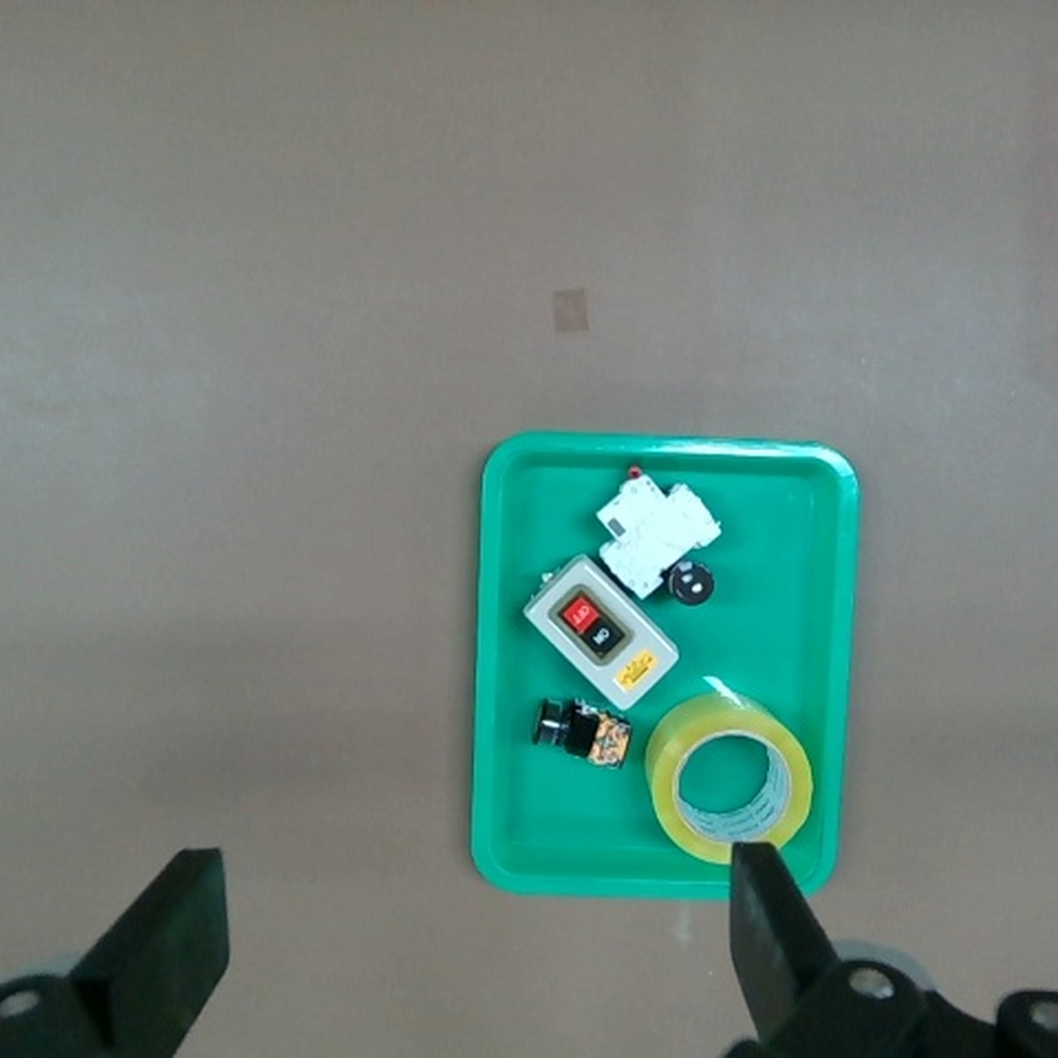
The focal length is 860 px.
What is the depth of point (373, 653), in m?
0.625
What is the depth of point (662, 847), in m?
0.637
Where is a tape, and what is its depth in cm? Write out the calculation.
Location: (772, 816)
Edge pixels: (653, 798), (802, 750)
Size in the image = √((802 − 653)² + (798 − 750)²) = 157 px
Real size ≈ 10.8 cm
Depth = focal length × real size / size in the image = 860 × 10.8 / 157 = 59.2 cm
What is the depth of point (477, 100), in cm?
59.4
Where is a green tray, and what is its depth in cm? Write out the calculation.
Location: (560, 825)
Edge pixels: (478, 661), (846, 673)
Size in the image = √((846 − 478)² + (673 − 661)²) = 368 px
Real size ≈ 26.0 cm
Depth = focal length × real size / size in the image = 860 × 26.0 / 368 = 60.8 cm
